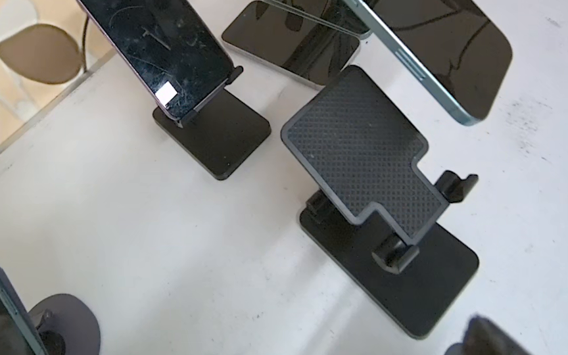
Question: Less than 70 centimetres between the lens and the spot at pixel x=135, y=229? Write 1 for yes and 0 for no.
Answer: 1

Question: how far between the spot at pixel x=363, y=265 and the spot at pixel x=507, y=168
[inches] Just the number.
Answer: 5

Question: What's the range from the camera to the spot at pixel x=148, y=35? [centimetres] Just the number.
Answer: 34

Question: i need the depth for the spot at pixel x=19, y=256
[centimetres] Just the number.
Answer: 40

